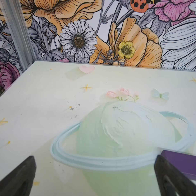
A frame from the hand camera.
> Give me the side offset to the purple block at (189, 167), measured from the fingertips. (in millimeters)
Just about 137 mm right.
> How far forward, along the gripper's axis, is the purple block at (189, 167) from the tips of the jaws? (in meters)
Still 0.050 m.
